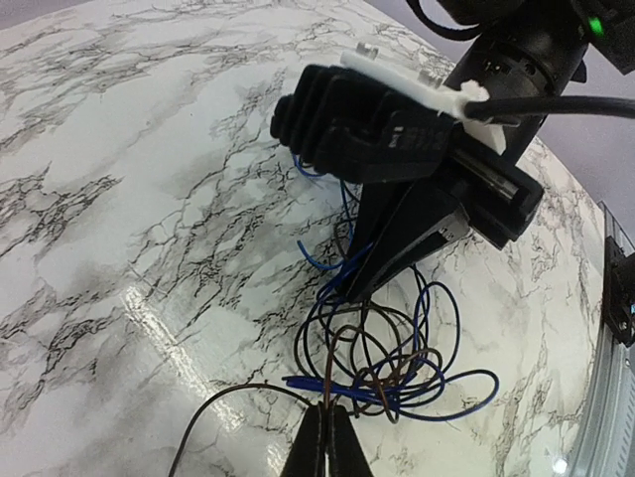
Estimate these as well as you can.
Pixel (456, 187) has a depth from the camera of 13.4 cm.
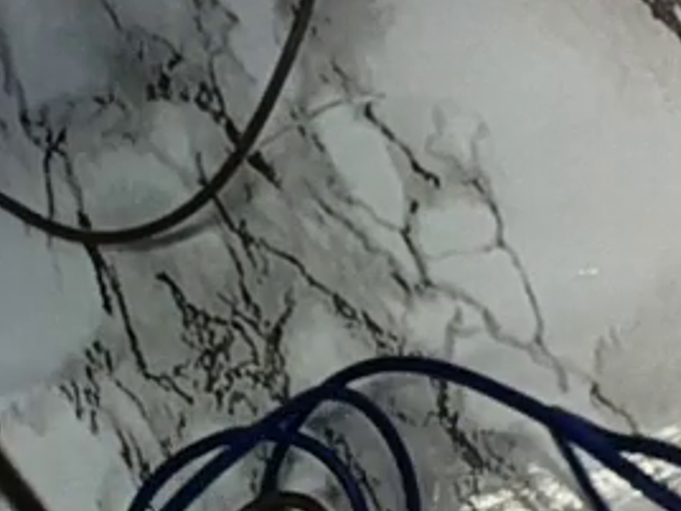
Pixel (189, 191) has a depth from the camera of 12.9 cm.
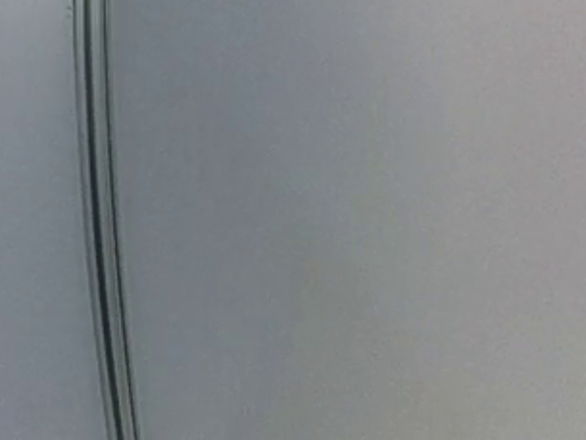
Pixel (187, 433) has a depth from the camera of 71.4 cm.
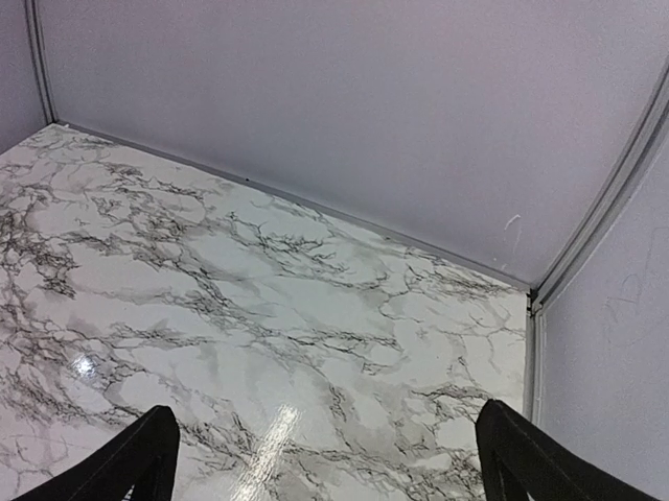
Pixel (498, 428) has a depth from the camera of 8.3 cm.
